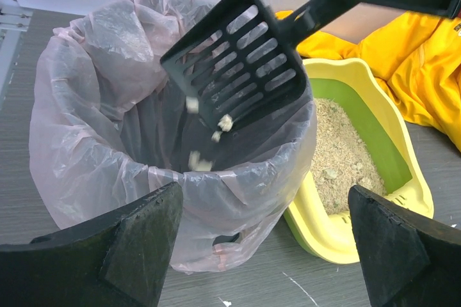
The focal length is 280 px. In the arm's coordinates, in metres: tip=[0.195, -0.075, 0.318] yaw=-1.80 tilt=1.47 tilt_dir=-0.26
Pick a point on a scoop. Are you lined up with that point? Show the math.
Scoop: pixel (235, 64)
Spot straight below the gripper: (214, 267)
Offset right in the image ≈ -0.018 m (as if seen from straight overhead; perspective puts the point's pixel right of the landing spot)
Offset up in the image ≈ 0.136 m
Image right, in the arm's axes = (cos(yaw), sin(yaw)) = (cos(-1.80), sin(-1.80)) = (-0.227, -0.974)
Image up, in the arm's axes = (-sin(yaw), cos(yaw)) = (0.974, -0.227)
Move = offset right · image right + offset up · image up = -0.018 · (-0.227, -0.974) + 0.136 · (0.974, -0.227) = (0.137, -0.013) m
Goal = tip + move = (0.195, -0.075) + (0.137, -0.013) = (0.332, -0.088) m
Distance to move = √(0.137² + (-0.013)²) = 0.138 m
Lined up (within 0.02 m)? 0.138 ≥ 0.02, so no
